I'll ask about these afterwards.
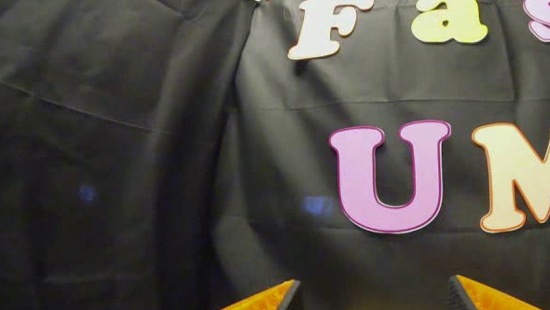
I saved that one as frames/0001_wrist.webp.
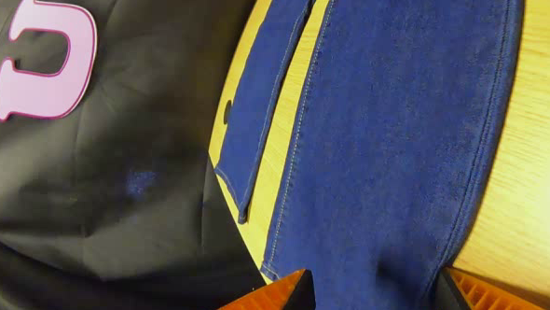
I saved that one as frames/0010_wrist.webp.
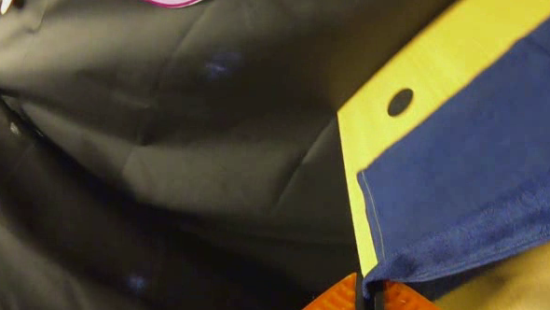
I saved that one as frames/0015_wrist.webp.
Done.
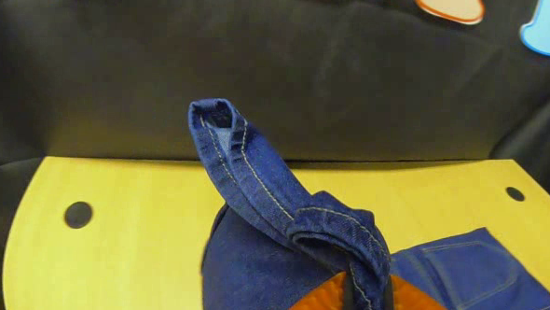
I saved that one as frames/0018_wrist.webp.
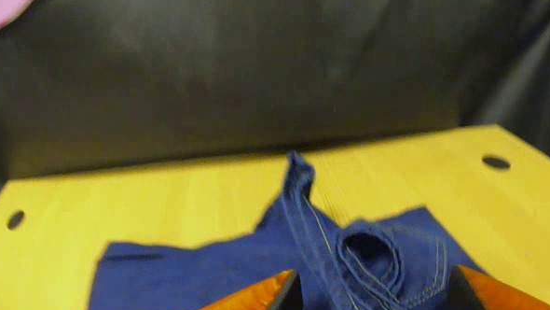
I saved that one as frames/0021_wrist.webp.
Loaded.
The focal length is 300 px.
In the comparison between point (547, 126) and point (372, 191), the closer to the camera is point (372, 191).
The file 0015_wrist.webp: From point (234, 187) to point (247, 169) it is 6 centimetres.
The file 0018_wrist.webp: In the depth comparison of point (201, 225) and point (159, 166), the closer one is point (201, 225).
